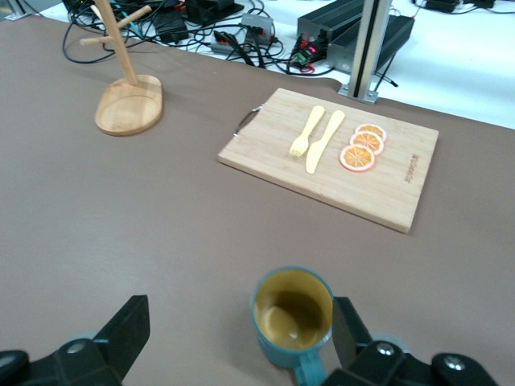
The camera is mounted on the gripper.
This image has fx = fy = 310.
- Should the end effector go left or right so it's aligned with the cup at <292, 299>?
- Right, as far as I can tell.
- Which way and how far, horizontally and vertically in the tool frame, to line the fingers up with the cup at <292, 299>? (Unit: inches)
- It's 1.9 in to the right and 3.1 in down in the gripper's frame.
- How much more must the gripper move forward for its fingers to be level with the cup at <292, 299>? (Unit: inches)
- 7.8 in along the approach axis.
